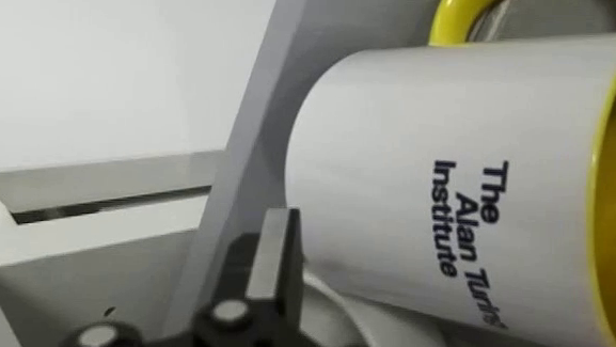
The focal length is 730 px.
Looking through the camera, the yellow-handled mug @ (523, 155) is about 0.158 m away.
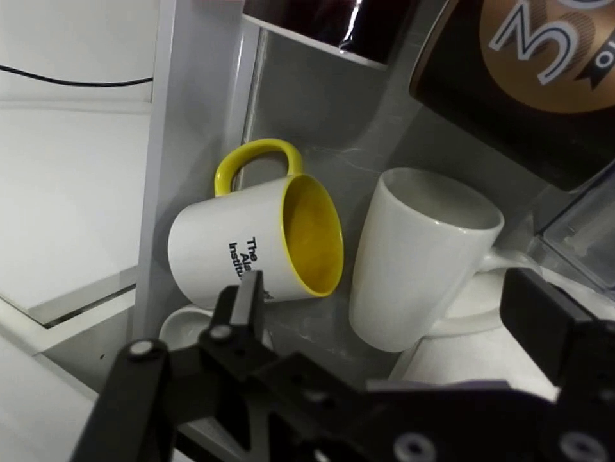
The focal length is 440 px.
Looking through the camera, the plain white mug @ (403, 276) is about 0.244 m away.
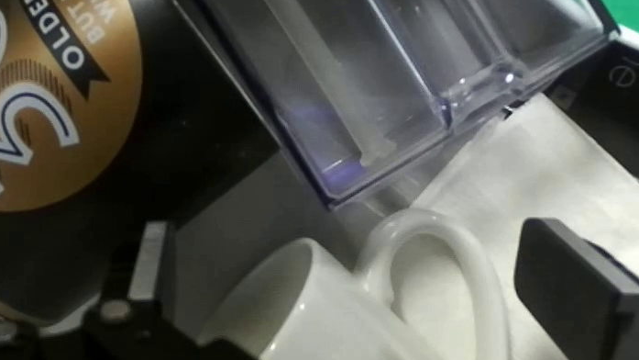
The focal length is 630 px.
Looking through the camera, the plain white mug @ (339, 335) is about 0.181 m away.
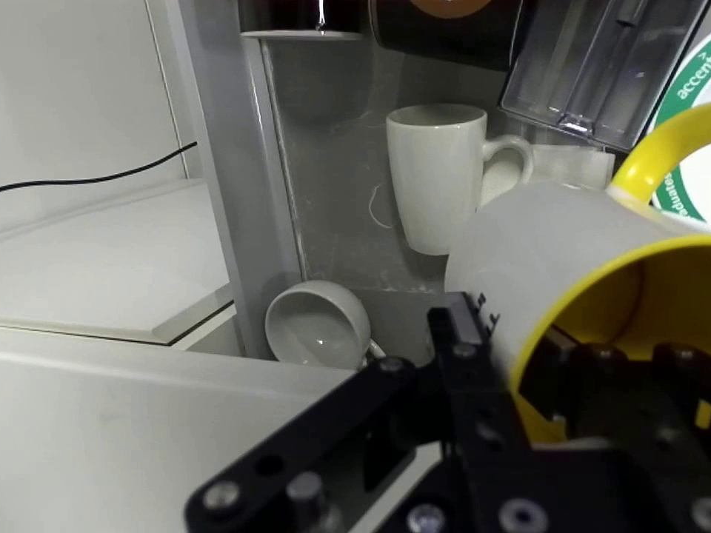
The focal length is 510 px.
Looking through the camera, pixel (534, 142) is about 0.373 m away.
